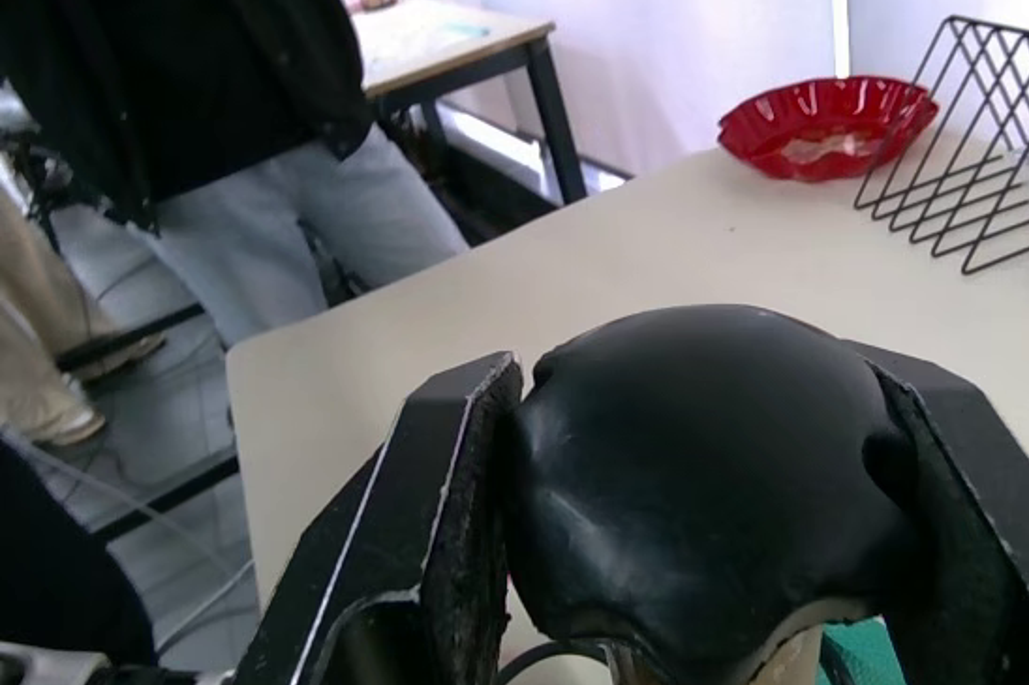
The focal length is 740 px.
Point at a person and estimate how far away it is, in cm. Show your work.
Position in the image: (207, 68)
Endpoints: (49, 142), (349, 19)
Size in the image = sqrt((349 - 49)^2 + (142 - 19)^2) = 324 px
True size ≈ 39.0 cm
Distance = focal length * true size / size in the image = 740 * 39.0 / 324 = 89.1 cm
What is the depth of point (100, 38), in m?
0.836
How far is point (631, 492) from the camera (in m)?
0.066
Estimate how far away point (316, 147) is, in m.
1.016
